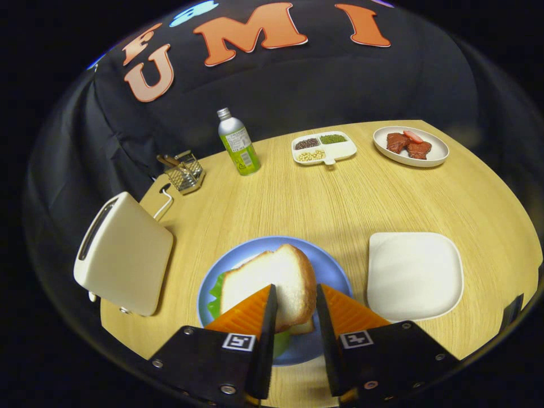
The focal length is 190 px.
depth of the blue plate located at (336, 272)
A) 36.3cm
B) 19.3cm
B)
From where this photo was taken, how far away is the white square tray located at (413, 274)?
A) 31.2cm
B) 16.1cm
B)
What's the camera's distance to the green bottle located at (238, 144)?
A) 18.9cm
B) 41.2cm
B)
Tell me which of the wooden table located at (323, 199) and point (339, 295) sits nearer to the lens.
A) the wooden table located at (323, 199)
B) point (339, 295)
B)
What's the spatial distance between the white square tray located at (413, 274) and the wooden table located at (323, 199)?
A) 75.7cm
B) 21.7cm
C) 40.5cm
B)
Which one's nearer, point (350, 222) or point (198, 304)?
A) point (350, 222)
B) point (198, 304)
B)
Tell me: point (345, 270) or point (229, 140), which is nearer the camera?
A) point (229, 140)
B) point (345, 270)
B)
